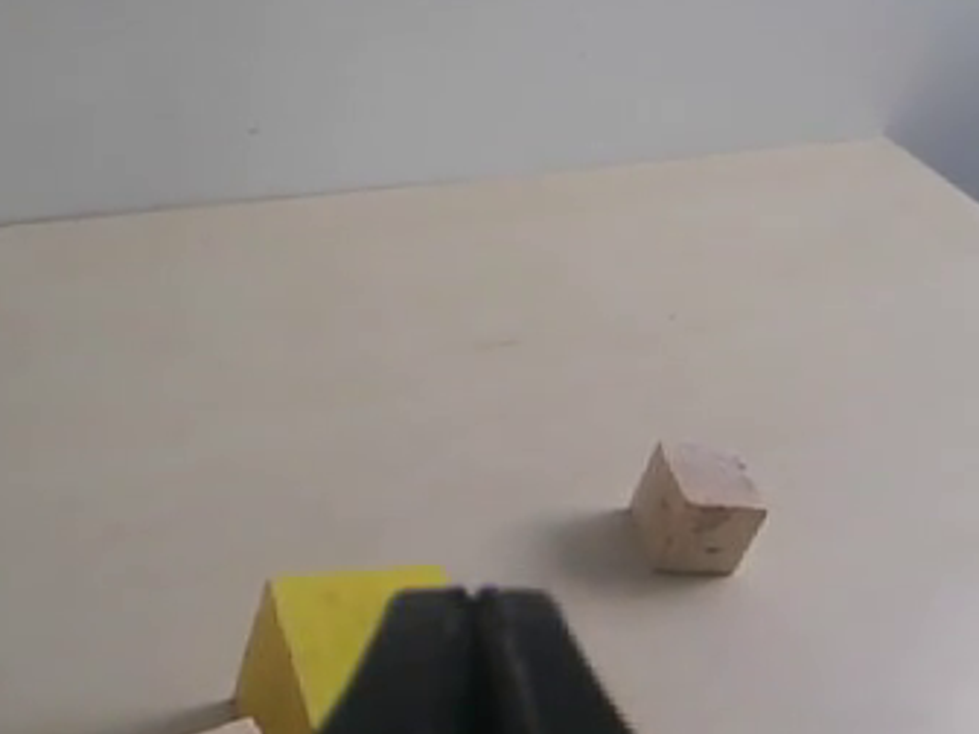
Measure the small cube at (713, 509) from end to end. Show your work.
True span: about 5.9 cm
Edge pixels: (630, 509), (764, 509)
Span in the image = 764 - 630 = 134 px
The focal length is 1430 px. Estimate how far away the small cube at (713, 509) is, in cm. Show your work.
Distance from the camera = focal length * true span / span in the image = 1430 * 5.9 / 134 = 63.0 cm
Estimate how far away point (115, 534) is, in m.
0.55
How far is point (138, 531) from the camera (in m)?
0.55
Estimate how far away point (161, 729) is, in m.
0.48
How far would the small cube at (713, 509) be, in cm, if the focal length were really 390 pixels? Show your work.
Distance from the camera = focal length * true span / span in the image = 390 * 5.9 / 134 = 17.2 cm
